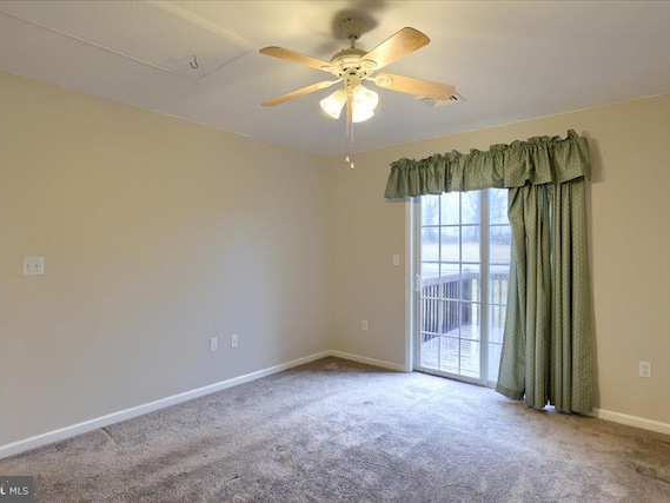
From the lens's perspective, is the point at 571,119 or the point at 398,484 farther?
the point at 571,119

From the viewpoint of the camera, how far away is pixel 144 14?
181 cm

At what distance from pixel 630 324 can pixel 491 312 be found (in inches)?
40.2

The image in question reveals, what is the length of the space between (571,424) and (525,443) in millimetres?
554

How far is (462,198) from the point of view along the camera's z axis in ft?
12.5

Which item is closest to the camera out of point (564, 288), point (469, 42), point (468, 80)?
point (469, 42)

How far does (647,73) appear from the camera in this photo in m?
2.44

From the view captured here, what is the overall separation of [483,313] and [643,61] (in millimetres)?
2201

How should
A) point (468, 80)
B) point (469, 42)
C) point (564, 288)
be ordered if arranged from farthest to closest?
1. point (564, 288)
2. point (468, 80)
3. point (469, 42)

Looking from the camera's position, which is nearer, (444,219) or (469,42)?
(469,42)

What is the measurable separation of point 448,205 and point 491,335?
130cm

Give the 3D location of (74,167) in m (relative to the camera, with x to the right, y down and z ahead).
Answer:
(-1.80, -0.58, 2.67)

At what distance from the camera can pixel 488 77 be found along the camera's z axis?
2.50 m

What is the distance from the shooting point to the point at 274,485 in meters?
2.13

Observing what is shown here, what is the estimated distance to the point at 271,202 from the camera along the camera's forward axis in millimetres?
4024

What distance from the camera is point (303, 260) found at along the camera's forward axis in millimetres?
4381

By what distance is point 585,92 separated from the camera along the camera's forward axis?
2731 millimetres

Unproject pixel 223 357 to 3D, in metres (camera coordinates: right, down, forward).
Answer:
(-1.03, 0.97, 3.57)

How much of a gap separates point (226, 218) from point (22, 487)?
229 cm

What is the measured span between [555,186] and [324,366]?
2786 millimetres

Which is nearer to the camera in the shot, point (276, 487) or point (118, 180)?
point (276, 487)

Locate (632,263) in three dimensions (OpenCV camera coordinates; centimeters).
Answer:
(217, 9, 290)

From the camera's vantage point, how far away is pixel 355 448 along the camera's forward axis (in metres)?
2.53
